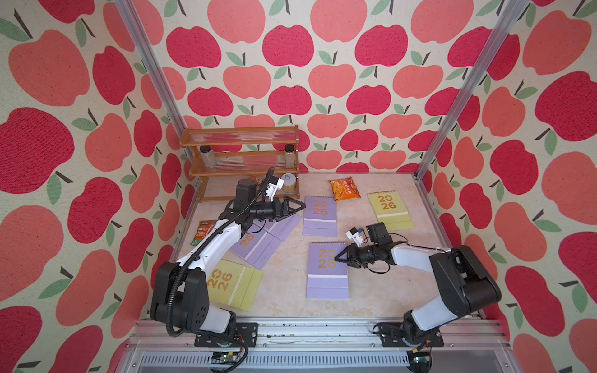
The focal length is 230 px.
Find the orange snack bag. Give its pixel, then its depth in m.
(343, 189), 1.107 m
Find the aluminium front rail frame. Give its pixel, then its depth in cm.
(345, 344), 74.4 cm
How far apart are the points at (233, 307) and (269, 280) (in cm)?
15.5
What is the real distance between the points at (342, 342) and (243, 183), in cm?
60.2
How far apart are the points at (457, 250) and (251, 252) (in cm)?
70.6
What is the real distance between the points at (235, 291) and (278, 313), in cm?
17.8
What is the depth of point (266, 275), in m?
0.887
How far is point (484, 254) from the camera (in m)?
0.813
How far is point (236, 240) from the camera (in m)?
0.602
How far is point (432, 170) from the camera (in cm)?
116.2
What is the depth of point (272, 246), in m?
0.960
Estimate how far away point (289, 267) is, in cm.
90.7
